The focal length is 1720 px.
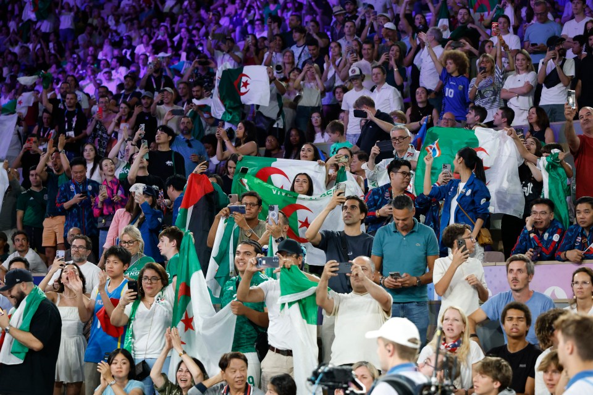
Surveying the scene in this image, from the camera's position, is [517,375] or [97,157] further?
[97,157]

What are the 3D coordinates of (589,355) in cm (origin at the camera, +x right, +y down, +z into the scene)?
(145, 78, 850)

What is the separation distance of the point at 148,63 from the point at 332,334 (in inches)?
810

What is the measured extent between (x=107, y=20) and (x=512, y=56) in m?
19.6

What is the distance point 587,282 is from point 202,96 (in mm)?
16659

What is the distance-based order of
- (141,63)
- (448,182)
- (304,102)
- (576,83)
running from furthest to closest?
(141,63), (304,102), (576,83), (448,182)

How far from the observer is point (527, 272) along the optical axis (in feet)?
47.4

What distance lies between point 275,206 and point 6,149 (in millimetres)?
17086

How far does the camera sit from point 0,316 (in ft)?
55.0

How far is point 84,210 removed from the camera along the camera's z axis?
24.1 m

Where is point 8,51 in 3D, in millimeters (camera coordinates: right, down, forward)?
(-6714, -3411, 40156)

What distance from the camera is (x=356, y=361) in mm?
13797

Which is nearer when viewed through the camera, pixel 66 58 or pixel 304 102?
pixel 304 102

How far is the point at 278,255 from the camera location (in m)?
14.7

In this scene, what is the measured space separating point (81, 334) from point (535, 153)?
5.72 m

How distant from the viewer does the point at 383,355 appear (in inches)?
378

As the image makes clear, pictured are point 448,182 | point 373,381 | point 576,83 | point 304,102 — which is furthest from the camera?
point 304,102

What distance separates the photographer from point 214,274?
1817cm

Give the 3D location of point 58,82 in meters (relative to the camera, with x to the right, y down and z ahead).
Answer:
(-5.14, -2.48, 37.09)

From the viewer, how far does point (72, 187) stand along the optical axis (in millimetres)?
24266

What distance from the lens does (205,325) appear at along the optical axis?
53.3 ft

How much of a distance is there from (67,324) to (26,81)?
19.1m

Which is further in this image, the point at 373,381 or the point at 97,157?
the point at 97,157
